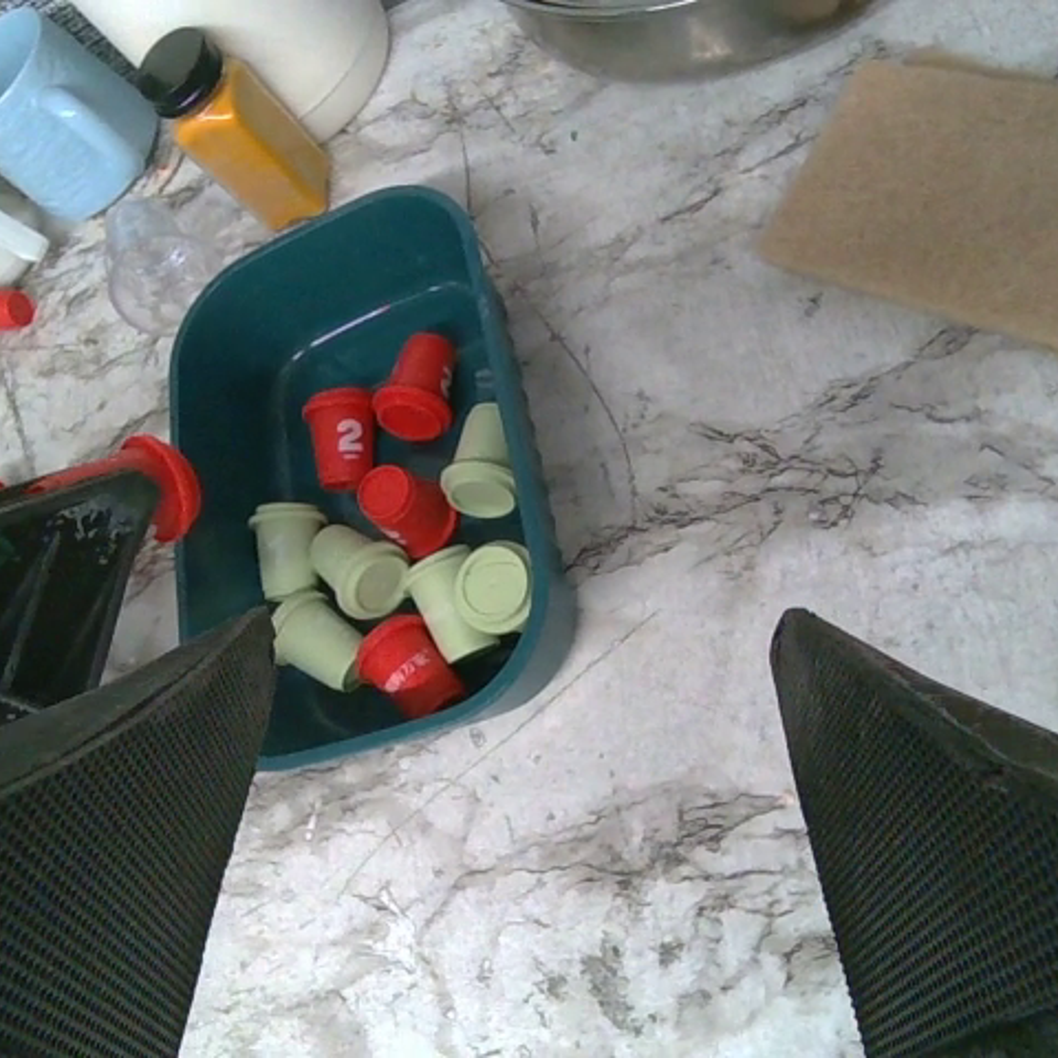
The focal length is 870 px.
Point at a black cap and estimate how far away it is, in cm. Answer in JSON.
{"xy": [181, 71], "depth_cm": 40.9}
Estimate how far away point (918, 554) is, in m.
0.323
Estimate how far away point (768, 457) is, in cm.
35.5
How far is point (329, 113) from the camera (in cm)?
49.5
